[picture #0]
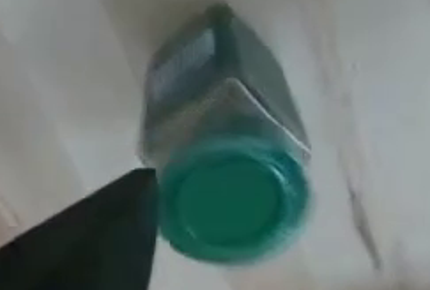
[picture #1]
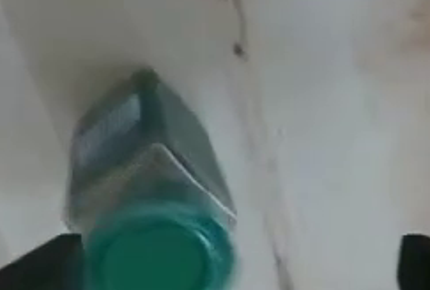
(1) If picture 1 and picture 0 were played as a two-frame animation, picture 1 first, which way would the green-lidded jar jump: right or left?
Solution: Right
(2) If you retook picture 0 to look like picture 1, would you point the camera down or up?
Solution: Up
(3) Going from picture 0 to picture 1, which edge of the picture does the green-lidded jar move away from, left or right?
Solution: Right
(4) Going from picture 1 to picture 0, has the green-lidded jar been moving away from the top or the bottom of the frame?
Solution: The bottom
